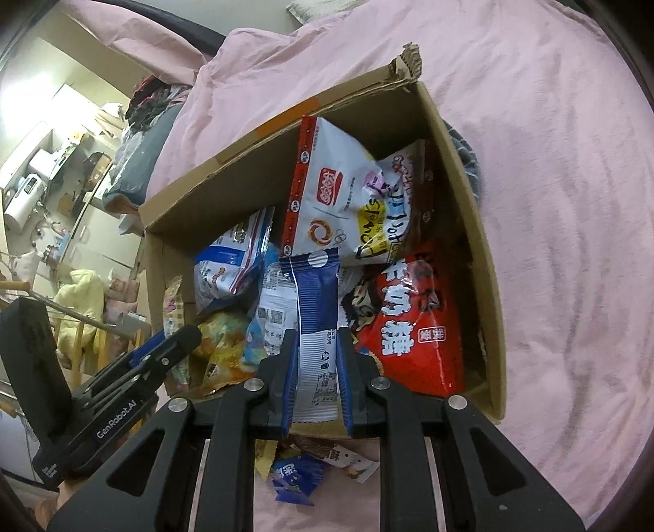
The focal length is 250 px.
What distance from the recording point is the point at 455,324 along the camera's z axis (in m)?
0.137

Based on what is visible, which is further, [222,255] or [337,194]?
[222,255]

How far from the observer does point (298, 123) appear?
13.2 centimetres

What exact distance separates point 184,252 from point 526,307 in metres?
0.343

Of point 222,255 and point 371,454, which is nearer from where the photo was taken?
point 371,454

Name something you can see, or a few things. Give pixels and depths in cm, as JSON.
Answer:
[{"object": "red candy bag", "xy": [413, 323], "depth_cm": 14.6}]

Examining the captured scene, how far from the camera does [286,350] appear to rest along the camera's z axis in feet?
0.318

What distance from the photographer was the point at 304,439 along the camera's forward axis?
0.532 ft

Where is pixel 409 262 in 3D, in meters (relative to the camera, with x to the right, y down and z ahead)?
(0.061, -0.006, 0.159)

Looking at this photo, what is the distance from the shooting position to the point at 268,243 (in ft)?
0.778

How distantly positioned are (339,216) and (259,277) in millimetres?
99

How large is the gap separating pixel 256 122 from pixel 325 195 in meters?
0.453

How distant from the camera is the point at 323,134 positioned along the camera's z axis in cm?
12.8

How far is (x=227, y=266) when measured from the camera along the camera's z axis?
0.712ft

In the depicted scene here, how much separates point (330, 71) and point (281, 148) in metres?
0.495

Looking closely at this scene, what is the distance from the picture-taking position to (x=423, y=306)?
5.77 inches

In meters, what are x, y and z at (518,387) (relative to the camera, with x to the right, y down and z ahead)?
(0.152, 0.087, 0.129)

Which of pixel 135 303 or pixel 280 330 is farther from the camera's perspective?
pixel 135 303
